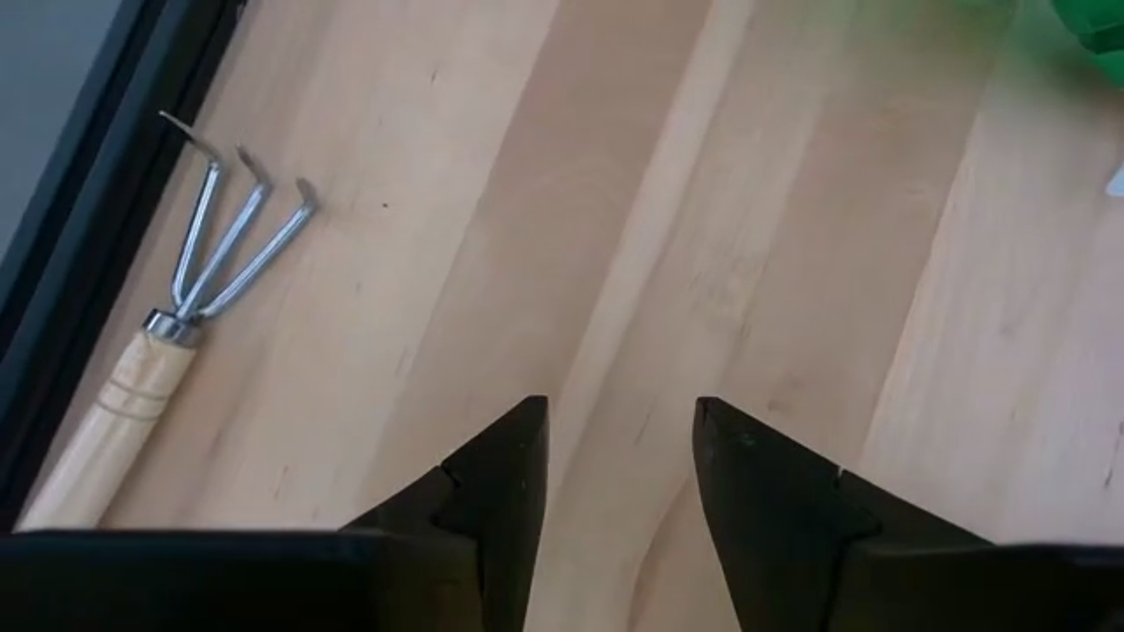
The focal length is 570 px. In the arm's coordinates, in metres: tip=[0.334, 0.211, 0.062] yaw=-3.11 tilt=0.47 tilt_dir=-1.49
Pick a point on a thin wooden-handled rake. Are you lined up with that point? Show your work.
Thin wooden-handled rake: at (137, 388)
Where the gripper would land: (605, 410)
Gap right in the image ~ -0.139 m
Gap up in the image ~ 0.005 m
Image right, in the arm's axes = (cos(yaw), sin(yaw)) = (cos(-3.11), sin(-3.11)) = (-1.000, -0.032)
Image up, in the arm's axes = (-sin(yaw), cos(yaw)) = (0.032, -1.000)
Move = gap right * image right + gap up * image up = -0.139 * (-1.000, -0.032) + 0.005 * (0.032, -1.000) = (0.139, -0.001) m
Target = tip + move = (0.334, 0.211) + (0.139, -0.001) = (0.473, 0.210) m
Length of the move = sqrt(0.139**2 + (-0.001)**2) = 0.139 m
Lined up (within 0.02 m)? 0.139 >= 0.02, so no
